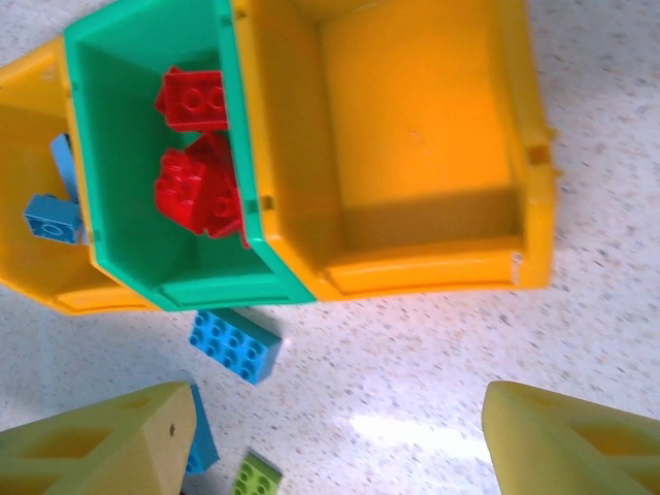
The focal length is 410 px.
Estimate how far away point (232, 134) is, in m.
0.192
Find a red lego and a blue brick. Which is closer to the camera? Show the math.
Red lego: at (191, 98), depth ≈ 24.7 cm
Blue brick: at (234, 340), depth ≈ 27.9 cm
Depths: 24.7 < 27.9
Closer: red lego
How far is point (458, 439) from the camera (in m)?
0.241
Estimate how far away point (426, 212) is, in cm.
23.3
